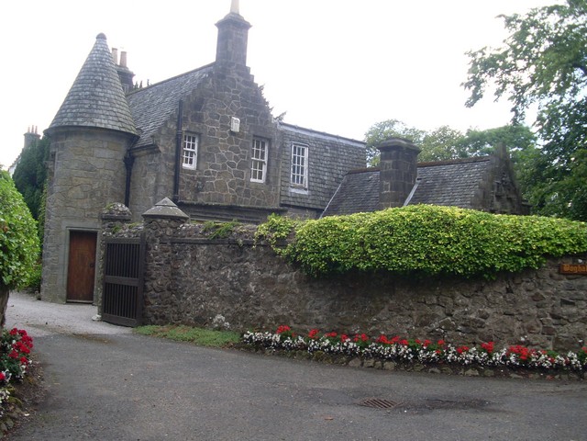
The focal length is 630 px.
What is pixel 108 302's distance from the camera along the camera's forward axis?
622 inches

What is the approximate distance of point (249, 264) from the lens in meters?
13.2

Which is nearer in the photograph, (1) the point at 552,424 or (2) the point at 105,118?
(1) the point at 552,424

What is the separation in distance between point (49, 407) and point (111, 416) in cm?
83

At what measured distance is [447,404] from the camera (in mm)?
7961

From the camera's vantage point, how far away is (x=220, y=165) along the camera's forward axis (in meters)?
22.2

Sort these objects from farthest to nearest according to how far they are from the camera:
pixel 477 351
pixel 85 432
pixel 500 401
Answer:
pixel 477 351 > pixel 500 401 > pixel 85 432

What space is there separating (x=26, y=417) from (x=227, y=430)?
7.15 feet

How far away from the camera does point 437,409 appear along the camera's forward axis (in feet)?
25.2

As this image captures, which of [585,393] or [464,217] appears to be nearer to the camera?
[585,393]

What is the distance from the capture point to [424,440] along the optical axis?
6359 millimetres

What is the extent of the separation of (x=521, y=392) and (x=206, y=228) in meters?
7.86

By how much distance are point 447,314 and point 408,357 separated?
1.06 metres

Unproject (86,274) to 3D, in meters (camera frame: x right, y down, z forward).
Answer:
(-7.06, 1.83, 21.55)

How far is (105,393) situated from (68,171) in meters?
14.5

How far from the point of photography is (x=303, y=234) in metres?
12.1

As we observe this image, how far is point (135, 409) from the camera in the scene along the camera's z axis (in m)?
7.33

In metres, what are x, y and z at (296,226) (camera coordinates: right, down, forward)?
(0.06, 0.12, 12.47)

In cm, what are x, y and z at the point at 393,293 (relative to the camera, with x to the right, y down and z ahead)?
(178, 131, 1132)

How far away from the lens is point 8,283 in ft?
24.4

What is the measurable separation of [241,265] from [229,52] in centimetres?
1153

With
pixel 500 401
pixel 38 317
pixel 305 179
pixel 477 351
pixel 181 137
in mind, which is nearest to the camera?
pixel 500 401

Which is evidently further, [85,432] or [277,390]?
[277,390]
